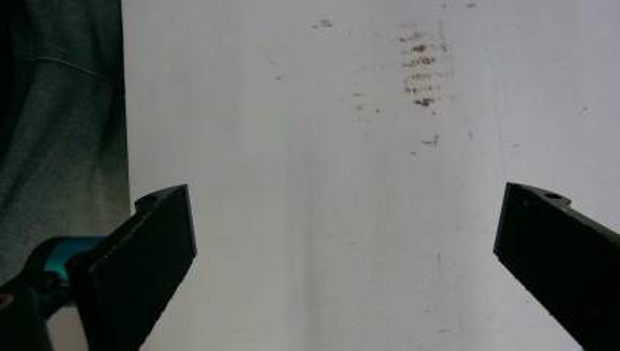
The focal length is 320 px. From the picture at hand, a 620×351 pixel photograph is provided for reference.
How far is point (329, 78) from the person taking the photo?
0.259 meters

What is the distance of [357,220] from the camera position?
0.252m

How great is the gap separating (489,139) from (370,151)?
101mm

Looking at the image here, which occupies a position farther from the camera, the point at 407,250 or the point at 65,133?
the point at 65,133

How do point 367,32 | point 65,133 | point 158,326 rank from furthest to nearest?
point 65,133
point 367,32
point 158,326

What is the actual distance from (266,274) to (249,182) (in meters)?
0.073

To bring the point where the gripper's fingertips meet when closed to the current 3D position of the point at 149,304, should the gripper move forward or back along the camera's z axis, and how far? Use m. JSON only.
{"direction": "back", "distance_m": 0.037}

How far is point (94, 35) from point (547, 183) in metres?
0.458

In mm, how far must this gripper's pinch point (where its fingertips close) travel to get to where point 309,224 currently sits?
141

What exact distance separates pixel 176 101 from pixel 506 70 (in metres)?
0.275

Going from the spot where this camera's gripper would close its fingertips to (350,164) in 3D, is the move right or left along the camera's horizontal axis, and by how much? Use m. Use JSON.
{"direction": "right", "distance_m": 0.024}

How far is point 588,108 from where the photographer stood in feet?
0.886

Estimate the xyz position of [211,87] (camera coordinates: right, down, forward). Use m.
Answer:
(-0.079, -0.070, 0.253)

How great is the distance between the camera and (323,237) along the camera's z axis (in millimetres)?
250

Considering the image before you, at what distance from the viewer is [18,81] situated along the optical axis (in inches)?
11.56

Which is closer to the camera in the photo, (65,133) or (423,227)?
(423,227)

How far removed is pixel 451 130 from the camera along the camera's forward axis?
0.858 feet

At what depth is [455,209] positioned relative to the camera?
257 mm

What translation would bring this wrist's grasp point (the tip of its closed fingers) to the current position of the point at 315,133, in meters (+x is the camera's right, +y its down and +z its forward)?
(-0.004, -0.039, 0.143)

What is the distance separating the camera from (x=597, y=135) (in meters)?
0.269

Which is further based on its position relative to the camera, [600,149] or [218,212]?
[600,149]

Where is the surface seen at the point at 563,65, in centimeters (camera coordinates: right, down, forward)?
(21.9, -9.5, 27.1)

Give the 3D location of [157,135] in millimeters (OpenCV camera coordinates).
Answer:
(-120, -31, 249)

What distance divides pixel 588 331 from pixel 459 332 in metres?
0.212

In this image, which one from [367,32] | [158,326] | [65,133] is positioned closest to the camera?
[158,326]

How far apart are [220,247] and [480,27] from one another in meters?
0.283

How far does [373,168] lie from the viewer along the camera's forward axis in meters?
0.256
